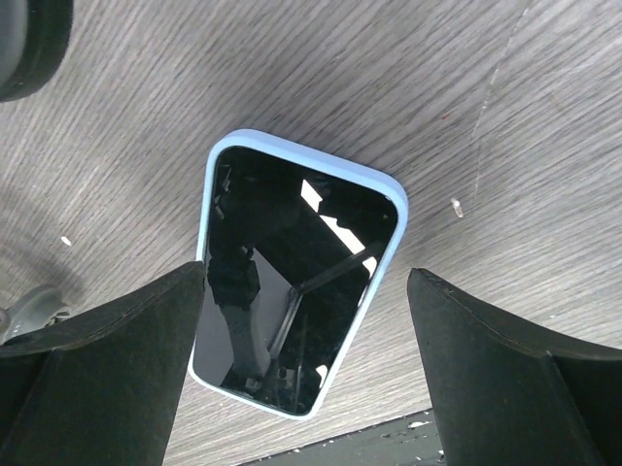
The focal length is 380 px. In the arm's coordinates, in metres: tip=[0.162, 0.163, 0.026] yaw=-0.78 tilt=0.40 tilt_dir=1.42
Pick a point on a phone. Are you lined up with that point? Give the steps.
Phone: at (303, 225)
Going straight down, the gripper lands at: (310, 265)
Gap right in the image ≈ -0.003 m
Gap up in the image ≈ 0.018 m
Image right, in the arm's axes = (cos(yaw), sin(yaw)) = (cos(-0.78), sin(-0.78)) = (0.711, -0.703)
Image up, in the arm's axes = (-sin(yaw), cos(yaw)) = (0.703, 0.711)
Move = gap right × image right + gap up × image up = -0.003 × (0.711, -0.703) + 0.018 × (0.703, 0.711) = (0.011, 0.015) m
New position = tip + move = (0.162, 0.163) + (0.011, 0.015) = (0.173, 0.178) m
Length of the move = √(0.011² + 0.015²) = 0.019 m
Lined up (within 0.02 m)? 0.019 < 0.02, so yes
